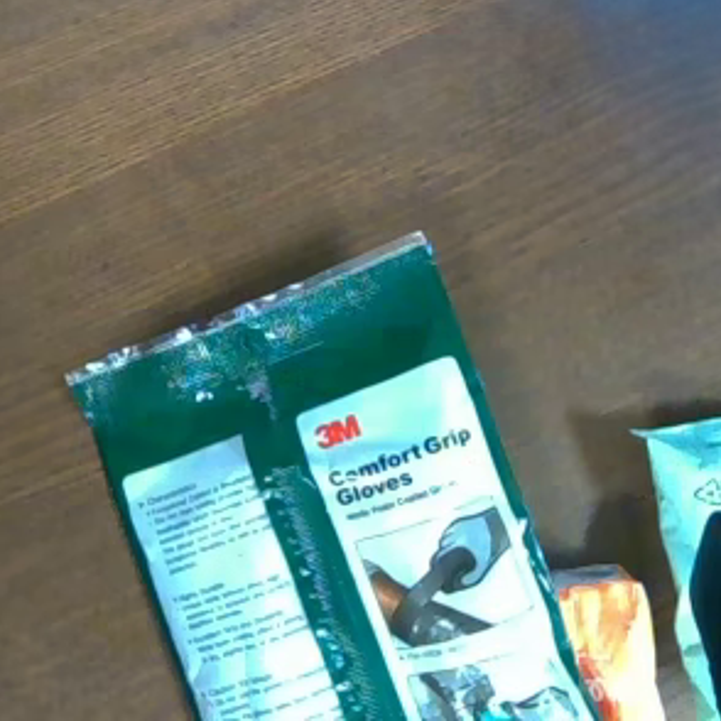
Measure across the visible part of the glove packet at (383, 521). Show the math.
True span: about 13.3 cm
Endpoints: (158, 605), (512, 473)
Span in the image = sqrt((512 - 158)^2 + (605 - 473)^2) = 378 px
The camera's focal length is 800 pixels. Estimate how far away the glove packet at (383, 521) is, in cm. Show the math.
Distance = focal length * true span / span in the image = 800 * 13.3 / 378 = 28.1 cm
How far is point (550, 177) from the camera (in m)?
0.316
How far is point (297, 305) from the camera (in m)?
0.283
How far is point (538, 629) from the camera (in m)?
0.259
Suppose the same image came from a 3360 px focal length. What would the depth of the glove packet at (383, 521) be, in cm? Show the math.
Distance = focal length * true span / span in the image = 3360 * 13.3 / 378 = 118.2 cm
